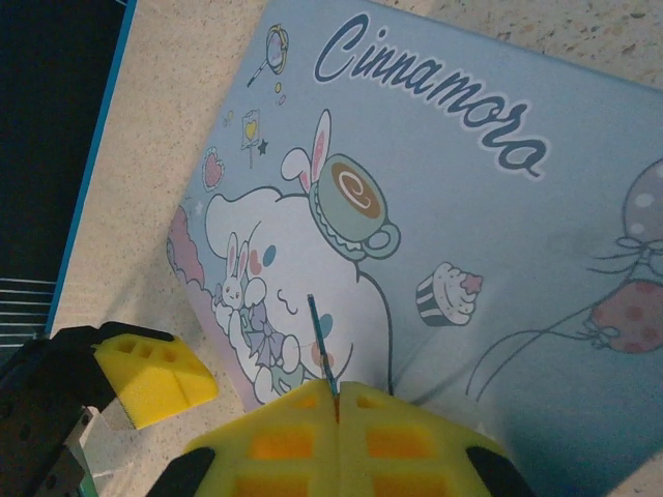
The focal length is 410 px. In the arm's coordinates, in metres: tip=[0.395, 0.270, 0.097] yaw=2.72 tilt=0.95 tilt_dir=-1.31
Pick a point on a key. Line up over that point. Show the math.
Key: pixel (321, 343)
Going straight down, the gripper lands at: (365, 398)
Offset right in the image ≈ -0.014 m
Offset up in the image ≈ 0.014 m
Image right, in the arm's axes = (cos(yaw), sin(yaw)) = (cos(2.72), sin(2.72)) = (-0.912, 0.409)
Image up, in the arm's axes = (-sin(yaw), cos(yaw)) = (-0.409, -0.912)
Move = offset right * image right + offset up * image up = -0.014 * (-0.912, 0.409) + 0.014 * (-0.409, -0.912) = (0.007, -0.018) m
New position = tip + move = (0.395, 0.270) + (0.007, -0.018) = (0.402, 0.252) m
Length of the move = sqrt(0.007^2 + (-0.018)^2) = 0.019 m
Already lined up (within 0.02 m)? 0.019 < 0.02, so yes
